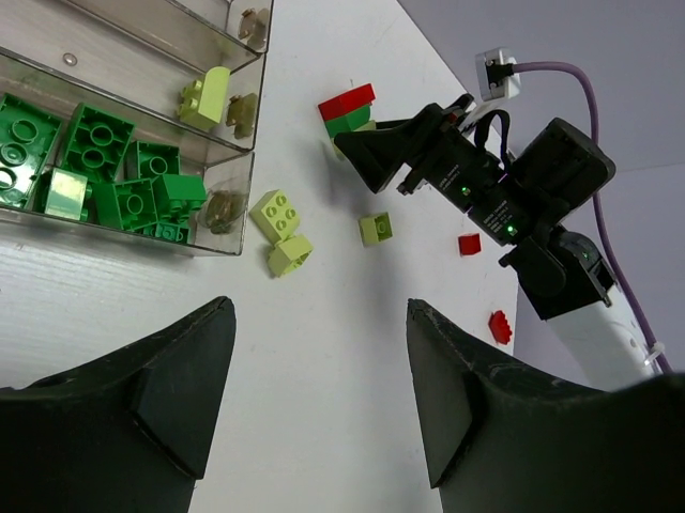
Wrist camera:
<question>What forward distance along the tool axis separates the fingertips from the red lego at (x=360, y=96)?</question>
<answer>35.1 cm in the pointing direction.</answer>
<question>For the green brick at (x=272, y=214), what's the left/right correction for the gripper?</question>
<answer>Close to 5.2 cm to the left.</answer>
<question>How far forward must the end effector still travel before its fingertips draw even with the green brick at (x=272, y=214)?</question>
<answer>19.1 cm.</answer>
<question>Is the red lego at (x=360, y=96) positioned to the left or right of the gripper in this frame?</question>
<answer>Confirmed: right.</answer>
